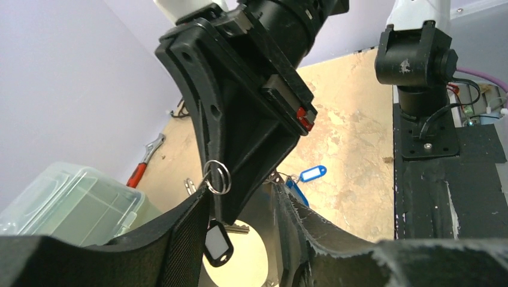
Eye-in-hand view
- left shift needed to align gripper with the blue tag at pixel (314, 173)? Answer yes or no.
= No
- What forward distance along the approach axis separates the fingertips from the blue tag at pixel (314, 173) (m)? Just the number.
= 0.181
